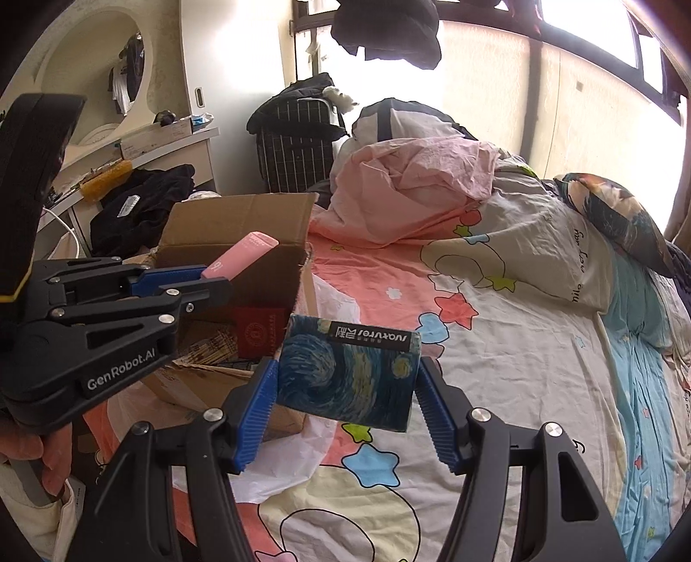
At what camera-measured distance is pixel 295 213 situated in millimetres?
311

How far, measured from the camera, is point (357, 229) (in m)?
0.549

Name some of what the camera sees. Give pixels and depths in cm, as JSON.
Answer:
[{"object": "tube", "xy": [242, 255], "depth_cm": 16.4}, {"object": "red booklet", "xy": [259, 333], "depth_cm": 32.6}, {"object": "box", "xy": [242, 225], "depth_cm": 31.1}, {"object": "blue starry-night tissue pack", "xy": [350, 372], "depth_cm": 10.9}, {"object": "cartoon-print quilt", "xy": [497, 346], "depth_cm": 36.5}]

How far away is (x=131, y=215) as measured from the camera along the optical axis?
0.392 m

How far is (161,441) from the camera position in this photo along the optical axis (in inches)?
2.30

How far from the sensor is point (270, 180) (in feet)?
3.172

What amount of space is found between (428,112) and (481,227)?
342mm

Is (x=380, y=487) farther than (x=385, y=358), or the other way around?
(x=380, y=487)

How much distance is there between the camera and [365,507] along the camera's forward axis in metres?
0.208

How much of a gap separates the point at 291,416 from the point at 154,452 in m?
0.208

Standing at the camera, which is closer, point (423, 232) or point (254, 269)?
point (254, 269)

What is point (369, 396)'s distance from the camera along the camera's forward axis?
0.103m

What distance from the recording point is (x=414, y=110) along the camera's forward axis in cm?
56.2

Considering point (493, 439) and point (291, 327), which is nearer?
point (493, 439)

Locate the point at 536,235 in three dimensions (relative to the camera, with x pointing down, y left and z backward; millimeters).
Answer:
(-99, -385, -433)

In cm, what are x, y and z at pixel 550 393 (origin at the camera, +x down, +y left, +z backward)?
(16.4, -31.2, -28.7)

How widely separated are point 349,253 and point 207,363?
344 millimetres

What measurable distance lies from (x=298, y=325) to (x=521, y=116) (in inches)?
55.23
